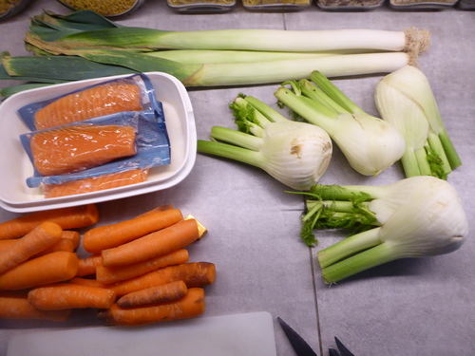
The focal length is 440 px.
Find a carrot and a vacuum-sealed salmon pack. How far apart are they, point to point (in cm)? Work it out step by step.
Carrot: at (157, 310), depth ~ 52.5 cm
Vacuum-sealed salmon pack: at (98, 148), depth ~ 54.2 cm
Offset in the image plane ~ 20.9 cm
Depth offset = 54.2 - 52.5 = 1.7 cm
Distance = sqrt(offset in the image plane**2 + depth offset**2) = sqrt(20.9**2 + 1.7**2) = 21.0 cm
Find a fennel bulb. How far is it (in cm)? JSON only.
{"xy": [386, 223], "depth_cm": 52.3}
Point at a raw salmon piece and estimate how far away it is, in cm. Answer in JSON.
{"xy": [90, 104], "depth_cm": 56.3}
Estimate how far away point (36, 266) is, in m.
0.52
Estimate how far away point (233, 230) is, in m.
0.58
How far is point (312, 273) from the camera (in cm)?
56.3
